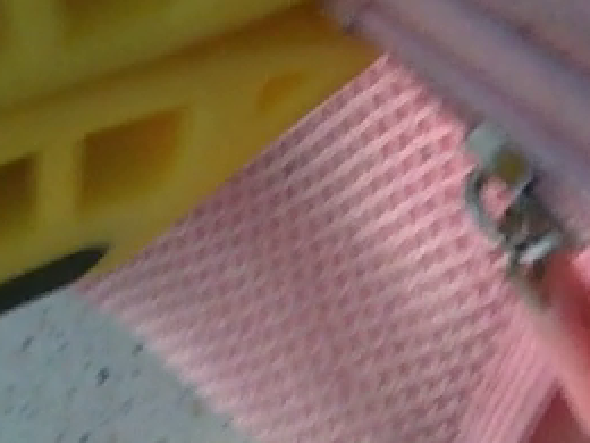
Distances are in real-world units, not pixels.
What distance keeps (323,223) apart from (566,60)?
0.149 feet

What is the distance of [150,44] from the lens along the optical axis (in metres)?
0.067

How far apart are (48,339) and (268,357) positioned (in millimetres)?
133

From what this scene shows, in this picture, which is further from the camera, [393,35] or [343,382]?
[343,382]

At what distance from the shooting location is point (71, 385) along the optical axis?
0.231m

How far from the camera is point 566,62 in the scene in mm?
71

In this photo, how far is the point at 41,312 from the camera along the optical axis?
0.244 m

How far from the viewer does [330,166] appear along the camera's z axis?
107 millimetres

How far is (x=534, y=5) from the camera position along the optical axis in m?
0.073

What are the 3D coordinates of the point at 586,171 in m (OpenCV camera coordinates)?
(0.023, -0.004, 0.069)

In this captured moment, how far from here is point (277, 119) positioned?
0.278ft

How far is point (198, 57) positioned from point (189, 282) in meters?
0.057

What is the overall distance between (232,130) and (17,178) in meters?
0.019

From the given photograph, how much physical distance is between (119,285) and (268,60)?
70 mm

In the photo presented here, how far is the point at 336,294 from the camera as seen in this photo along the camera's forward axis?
0.113 m

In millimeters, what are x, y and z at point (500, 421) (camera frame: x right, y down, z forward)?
(26, 25, 108)

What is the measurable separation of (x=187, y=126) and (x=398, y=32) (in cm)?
2.0

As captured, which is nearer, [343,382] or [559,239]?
[559,239]

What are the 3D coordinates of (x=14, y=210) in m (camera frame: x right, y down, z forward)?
(-0.022, -0.001, 0.074)

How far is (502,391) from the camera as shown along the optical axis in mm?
107
